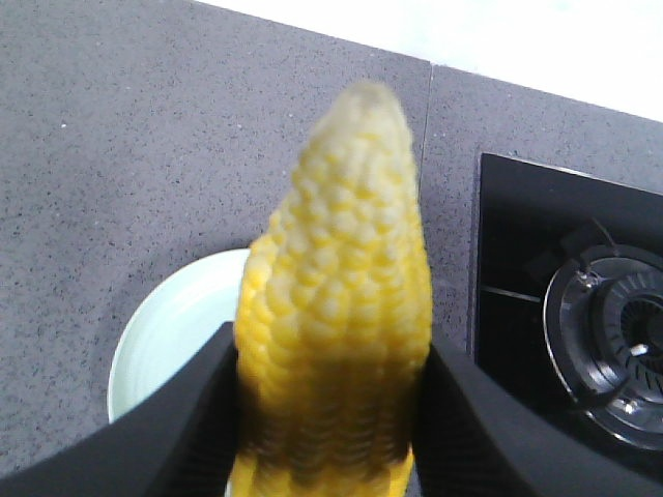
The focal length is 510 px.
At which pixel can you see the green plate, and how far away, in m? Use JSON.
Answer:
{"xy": [167, 343], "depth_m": 0.381}

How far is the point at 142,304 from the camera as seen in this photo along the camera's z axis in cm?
37.6

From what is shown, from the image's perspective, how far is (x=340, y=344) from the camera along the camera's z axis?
0.292 ft

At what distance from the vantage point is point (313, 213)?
0.086 m

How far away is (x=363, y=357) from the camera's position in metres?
0.091

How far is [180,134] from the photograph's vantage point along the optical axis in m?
0.472

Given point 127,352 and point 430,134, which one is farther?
point 430,134

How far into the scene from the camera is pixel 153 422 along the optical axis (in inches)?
2.95

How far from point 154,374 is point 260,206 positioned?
0.164 m

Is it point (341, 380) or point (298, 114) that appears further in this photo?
point (298, 114)

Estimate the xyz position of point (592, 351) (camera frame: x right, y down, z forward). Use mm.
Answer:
(217, 100, 430)

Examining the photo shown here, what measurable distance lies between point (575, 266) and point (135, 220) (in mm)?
391

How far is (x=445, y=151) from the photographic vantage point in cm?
51.7

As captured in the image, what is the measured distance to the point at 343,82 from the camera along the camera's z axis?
532 millimetres

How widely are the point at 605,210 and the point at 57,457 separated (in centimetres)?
54.8

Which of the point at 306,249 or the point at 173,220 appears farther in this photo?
the point at 173,220

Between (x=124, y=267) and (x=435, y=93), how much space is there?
0.354 metres

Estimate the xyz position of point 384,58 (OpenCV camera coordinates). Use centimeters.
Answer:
(5.8, -18.7, 55.5)

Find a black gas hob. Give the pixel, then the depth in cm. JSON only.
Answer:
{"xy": [570, 300], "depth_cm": 45.6}
